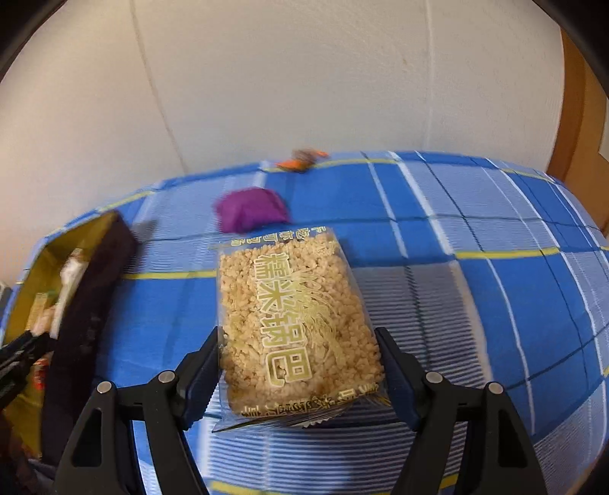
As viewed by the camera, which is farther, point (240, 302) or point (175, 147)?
point (175, 147)

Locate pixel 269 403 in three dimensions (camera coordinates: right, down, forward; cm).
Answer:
(-1.2, 5.6, 8.1)

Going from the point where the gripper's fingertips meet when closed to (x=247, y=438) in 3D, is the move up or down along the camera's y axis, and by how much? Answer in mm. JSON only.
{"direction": "down", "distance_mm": 58}

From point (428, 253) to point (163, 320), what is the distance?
209 mm

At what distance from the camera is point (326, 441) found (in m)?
0.094

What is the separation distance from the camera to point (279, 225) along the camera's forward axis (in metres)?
0.202

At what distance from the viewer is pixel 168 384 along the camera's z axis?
65 mm

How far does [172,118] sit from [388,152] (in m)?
0.311

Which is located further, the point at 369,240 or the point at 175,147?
the point at 175,147

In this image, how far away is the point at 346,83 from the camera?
0.230 meters

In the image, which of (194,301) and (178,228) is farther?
(178,228)

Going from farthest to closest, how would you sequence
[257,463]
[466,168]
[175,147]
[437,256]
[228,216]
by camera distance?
[175,147] > [466,168] > [228,216] > [437,256] > [257,463]

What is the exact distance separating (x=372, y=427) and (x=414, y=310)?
7.5 cm

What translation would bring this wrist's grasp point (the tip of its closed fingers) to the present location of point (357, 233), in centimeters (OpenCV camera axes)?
(4.5, -6.1, 5.2)

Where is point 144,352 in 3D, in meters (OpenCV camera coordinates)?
(-0.117, 0.066, 0.139)

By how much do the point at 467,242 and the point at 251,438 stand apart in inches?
8.23

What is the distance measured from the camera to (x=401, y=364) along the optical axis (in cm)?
7.8

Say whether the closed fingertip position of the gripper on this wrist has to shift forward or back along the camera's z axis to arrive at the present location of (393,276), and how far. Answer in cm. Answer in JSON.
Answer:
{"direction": "forward", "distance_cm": 2.2}

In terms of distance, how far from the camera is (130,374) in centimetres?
12.8

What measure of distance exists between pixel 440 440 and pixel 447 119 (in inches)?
15.02

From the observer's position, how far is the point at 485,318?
0.118 meters

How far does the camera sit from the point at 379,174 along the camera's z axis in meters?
0.230

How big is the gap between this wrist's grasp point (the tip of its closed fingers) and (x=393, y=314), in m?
0.057

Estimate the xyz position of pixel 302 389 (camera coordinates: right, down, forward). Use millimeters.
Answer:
(1, 50, 84)

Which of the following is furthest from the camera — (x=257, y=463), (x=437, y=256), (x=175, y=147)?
(x=175, y=147)

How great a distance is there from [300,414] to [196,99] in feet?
1.185

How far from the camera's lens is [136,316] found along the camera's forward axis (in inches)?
6.31
